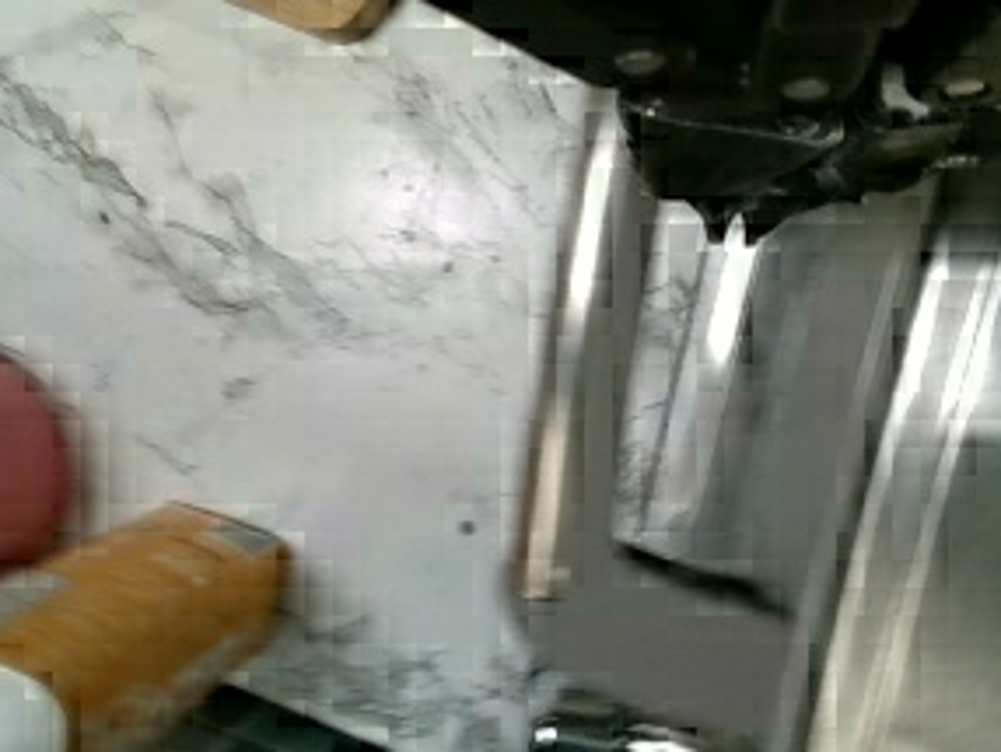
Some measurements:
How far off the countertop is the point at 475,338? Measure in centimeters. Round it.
Roughly 0cm
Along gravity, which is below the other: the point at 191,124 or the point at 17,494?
The point at 191,124
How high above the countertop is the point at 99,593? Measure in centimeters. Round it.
Roughly 10cm
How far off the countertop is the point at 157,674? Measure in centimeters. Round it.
Roughly 10cm
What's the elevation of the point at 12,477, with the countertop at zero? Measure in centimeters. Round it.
Roughly 4cm
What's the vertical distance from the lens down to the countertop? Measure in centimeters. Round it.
Roughly 41cm
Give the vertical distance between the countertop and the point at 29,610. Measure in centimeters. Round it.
Roughly 13cm
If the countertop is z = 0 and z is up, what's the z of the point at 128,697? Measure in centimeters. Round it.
Roughly 12cm
